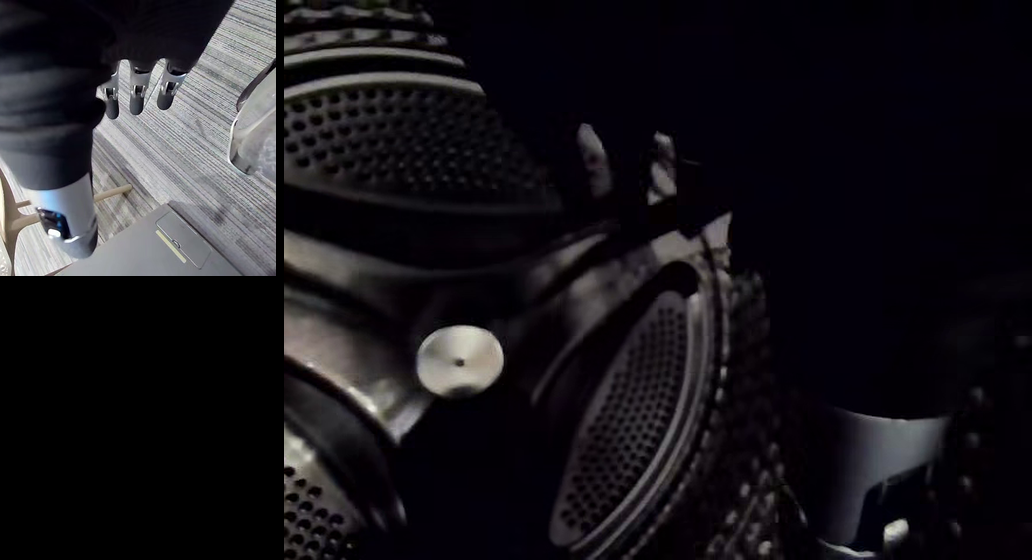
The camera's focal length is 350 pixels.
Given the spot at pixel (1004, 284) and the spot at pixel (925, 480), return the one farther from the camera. The spot at pixel (925, 480)
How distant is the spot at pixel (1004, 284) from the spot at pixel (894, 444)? 0.051 m
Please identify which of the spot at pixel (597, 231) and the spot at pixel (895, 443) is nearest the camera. The spot at pixel (895, 443)
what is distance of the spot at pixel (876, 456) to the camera 0.093 m
